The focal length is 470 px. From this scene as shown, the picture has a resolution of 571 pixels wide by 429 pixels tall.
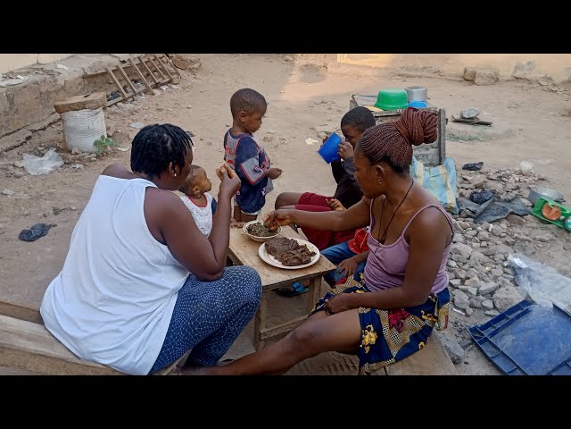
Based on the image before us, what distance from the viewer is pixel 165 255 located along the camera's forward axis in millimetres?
2123

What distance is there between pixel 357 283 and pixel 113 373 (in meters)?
1.35

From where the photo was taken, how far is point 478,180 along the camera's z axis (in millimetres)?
5605

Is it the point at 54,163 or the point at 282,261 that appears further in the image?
the point at 54,163

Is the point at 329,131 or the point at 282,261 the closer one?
the point at 282,261

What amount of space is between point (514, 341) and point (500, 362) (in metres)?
0.16

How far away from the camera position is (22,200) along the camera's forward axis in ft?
17.0

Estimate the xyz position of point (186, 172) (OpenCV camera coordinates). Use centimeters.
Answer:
(-48, -21, 228)

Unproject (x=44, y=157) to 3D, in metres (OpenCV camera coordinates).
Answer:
(-3.17, -0.74, 6.15)

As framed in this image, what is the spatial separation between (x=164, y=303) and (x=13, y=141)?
547 cm

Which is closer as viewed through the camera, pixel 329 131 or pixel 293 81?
pixel 329 131

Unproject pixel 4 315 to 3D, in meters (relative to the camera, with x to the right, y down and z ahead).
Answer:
(-1.39, 0.50, 2.32)

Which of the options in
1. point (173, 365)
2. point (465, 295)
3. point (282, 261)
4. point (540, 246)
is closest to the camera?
point (173, 365)

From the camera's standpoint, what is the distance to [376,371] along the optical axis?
2361mm

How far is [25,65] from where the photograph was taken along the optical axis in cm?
726

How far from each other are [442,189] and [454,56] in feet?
25.6

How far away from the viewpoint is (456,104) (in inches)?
376

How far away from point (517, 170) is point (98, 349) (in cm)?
579

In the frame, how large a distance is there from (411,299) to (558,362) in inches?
46.4

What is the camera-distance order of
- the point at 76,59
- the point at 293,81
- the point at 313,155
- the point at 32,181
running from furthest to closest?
the point at 293,81 > the point at 76,59 > the point at 313,155 > the point at 32,181

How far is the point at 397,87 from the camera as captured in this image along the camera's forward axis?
10820mm

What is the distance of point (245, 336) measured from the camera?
334cm

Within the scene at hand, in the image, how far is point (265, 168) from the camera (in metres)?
4.00
